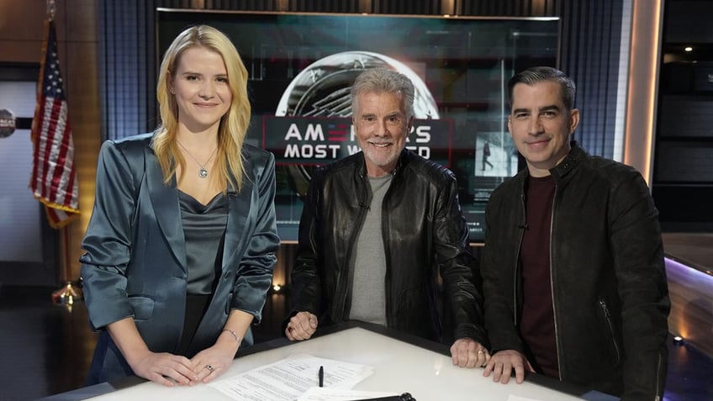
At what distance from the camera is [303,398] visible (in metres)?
1.37

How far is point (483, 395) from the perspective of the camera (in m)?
1.42

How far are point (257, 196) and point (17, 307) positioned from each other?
448cm

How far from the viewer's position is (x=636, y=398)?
1.52 metres

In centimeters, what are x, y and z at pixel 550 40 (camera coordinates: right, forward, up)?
(171, 548, 141)

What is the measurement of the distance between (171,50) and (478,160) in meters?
4.28

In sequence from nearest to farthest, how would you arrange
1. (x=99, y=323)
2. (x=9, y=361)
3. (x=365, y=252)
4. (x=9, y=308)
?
(x=99, y=323) → (x=365, y=252) → (x=9, y=361) → (x=9, y=308)

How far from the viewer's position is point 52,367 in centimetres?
391

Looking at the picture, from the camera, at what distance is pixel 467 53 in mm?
5543

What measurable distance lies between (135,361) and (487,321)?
38.9 inches

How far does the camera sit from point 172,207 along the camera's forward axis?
5.42 ft

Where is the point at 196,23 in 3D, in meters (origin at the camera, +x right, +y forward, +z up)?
(-1.40, 5.43, 1.55)

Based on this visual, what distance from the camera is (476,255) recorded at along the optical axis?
5.91 meters

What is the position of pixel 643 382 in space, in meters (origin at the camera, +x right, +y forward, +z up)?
(0.72, 1.55, -0.45)

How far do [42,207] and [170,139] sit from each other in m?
5.09

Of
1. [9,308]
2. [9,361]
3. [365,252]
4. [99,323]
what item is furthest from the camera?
[9,308]

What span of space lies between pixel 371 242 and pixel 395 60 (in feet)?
12.1

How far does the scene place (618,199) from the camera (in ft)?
5.62

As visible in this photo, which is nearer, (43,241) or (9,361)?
(9,361)

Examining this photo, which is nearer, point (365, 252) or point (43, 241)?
point (365, 252)

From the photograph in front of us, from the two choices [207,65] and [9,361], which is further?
[9,361]

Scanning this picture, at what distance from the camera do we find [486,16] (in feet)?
18.1

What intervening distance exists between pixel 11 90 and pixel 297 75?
2.84m
